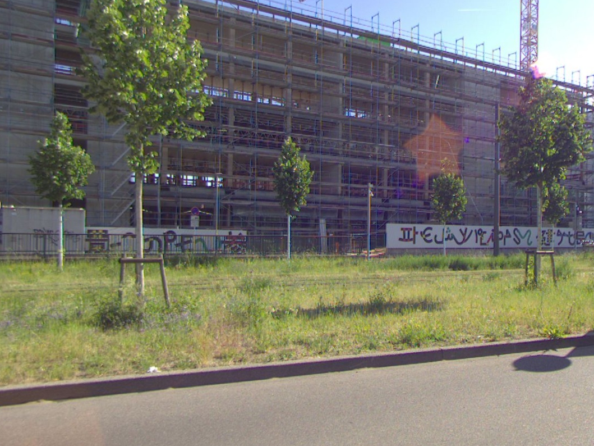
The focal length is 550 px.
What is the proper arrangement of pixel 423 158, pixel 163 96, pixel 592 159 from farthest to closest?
pixel 592 159 > pixel 423 158 > pixel 163 96

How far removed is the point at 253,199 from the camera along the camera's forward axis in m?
46.8

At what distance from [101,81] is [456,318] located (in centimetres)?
626

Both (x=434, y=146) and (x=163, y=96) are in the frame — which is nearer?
(x=163, y=96)

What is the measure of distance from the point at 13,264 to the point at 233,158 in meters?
32.0

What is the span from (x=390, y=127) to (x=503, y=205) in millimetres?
17450

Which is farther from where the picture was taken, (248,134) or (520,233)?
(520,233)

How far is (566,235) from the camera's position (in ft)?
186

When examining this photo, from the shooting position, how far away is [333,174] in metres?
52.8

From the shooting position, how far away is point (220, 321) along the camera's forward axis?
26.2 feet

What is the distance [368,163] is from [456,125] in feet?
46.1

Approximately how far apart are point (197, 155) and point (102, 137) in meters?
6.82

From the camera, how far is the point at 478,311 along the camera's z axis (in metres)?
8.21

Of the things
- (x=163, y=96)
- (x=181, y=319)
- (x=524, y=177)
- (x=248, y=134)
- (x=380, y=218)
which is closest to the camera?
(x=181, y=319)

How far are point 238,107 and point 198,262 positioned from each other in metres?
27.3

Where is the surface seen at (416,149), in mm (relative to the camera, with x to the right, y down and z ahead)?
(13997, -8184, 63195)

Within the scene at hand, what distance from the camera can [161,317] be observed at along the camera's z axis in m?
7.61

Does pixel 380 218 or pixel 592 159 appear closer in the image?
pixel 380 218

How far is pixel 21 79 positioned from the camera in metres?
40.9

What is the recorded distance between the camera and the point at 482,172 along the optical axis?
2333 inches

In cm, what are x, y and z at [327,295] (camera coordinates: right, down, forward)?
(72, 159, 1250)

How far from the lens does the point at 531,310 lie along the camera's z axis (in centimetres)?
832

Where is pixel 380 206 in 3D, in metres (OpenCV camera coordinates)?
(8.44, -1.57, 54.54)
